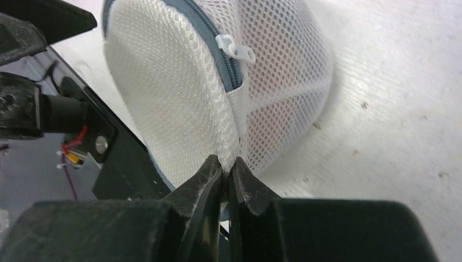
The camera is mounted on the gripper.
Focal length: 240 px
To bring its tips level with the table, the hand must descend 4 inches.
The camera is 9 inches above the table.
